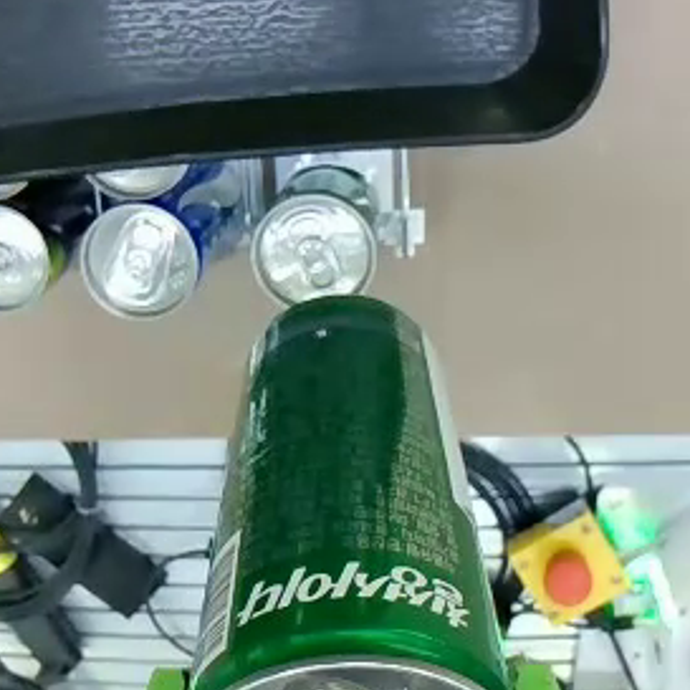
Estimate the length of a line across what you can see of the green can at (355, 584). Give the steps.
Actual span: about 4.2 cm
Endpoints: (204, 608), (482, 565)
Span in pixels = sqrt((482 - 204)^2 + (608 - 565)^2) = 281 px
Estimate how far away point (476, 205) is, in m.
0.508
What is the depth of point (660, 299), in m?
0.530
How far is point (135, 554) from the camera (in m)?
0.784
